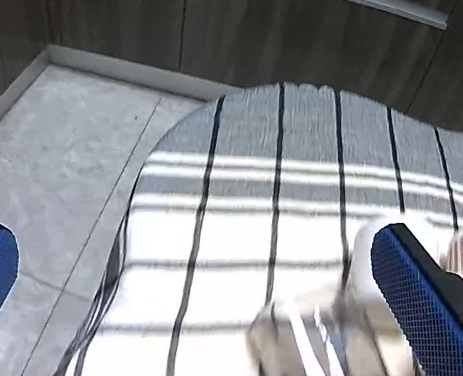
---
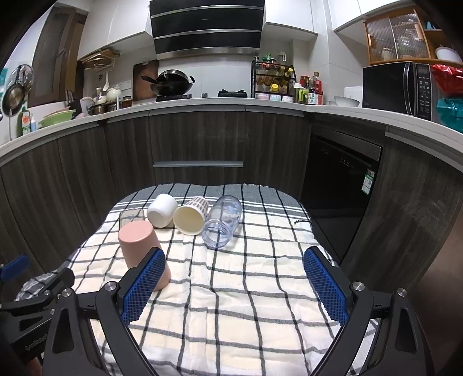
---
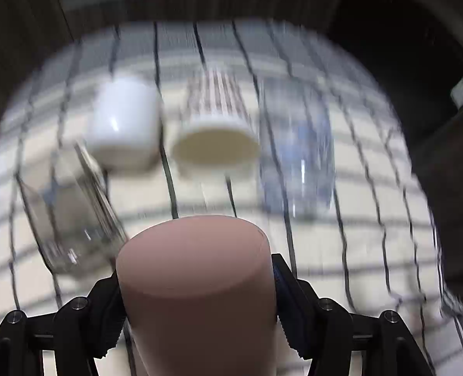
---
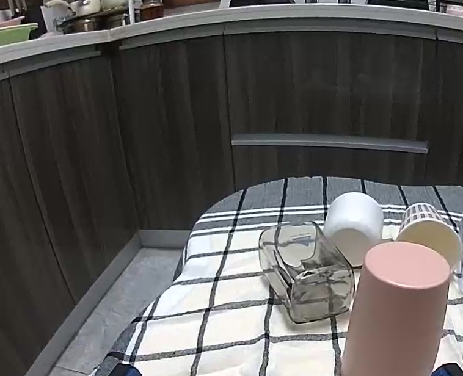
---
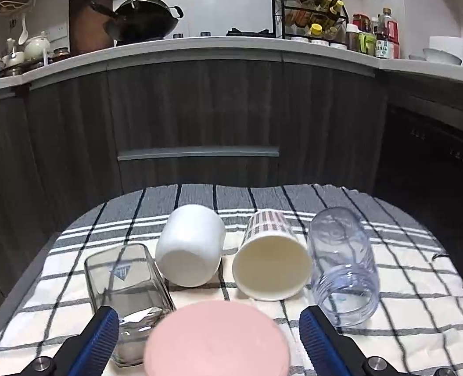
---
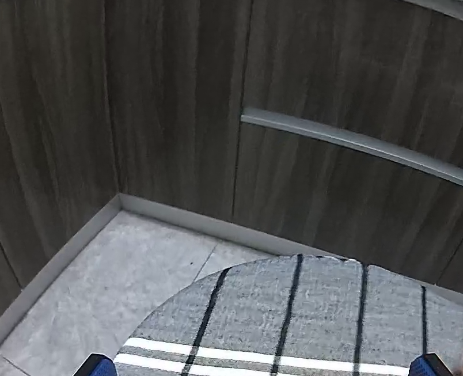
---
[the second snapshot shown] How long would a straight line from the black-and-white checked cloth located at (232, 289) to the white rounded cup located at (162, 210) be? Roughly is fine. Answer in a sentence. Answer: The distance is about 0.24 m.
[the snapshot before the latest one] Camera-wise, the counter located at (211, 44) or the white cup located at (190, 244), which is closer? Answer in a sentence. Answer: I'd say the white cup.
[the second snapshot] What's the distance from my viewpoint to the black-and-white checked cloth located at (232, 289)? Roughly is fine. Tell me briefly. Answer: 0.27 m.
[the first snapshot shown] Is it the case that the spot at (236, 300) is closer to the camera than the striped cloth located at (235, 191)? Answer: Yes.
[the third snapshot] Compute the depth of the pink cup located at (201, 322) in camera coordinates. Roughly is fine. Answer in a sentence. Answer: That's 0.07 m.
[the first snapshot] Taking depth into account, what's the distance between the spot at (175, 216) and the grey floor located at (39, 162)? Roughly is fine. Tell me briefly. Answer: Straight line: 0.73 m.
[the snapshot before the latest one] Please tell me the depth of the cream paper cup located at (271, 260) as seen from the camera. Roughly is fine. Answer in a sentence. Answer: It's about 0.24 m away.
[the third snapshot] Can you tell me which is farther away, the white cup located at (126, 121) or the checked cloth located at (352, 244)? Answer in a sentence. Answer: It would be the checked cloth.
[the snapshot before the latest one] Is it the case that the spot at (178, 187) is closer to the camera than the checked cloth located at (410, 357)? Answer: No.
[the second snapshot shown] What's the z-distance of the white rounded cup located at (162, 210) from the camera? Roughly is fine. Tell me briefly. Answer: Maybe 0.39 m.
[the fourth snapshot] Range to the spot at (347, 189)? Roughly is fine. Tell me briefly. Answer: 0.59 m from the camera.
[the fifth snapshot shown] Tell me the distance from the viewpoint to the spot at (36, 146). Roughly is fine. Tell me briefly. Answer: Approximately 0.89 m.
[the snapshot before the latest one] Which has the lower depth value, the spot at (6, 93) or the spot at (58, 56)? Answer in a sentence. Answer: The spot at (6, 93) is closer.
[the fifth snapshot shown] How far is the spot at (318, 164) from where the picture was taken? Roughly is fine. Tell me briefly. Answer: 0.99 m or so.
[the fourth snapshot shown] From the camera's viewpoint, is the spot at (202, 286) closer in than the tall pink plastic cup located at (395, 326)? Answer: No.
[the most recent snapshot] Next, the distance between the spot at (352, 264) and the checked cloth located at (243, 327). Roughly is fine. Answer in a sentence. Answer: It's about 0.13 m.
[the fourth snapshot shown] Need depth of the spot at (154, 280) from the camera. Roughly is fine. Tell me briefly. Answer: Estimated at 1.23 m.
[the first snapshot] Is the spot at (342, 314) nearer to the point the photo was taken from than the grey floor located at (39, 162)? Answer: Yes.
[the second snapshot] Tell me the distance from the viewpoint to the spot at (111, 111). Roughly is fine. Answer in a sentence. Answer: That's 0.86 m.
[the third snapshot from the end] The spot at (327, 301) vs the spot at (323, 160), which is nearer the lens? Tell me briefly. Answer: Going with the spot at (327, 301).
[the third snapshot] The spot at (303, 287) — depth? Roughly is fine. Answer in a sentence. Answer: The depth is 0.09 m.
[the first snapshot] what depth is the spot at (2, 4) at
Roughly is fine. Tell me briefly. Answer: 0.79 m.
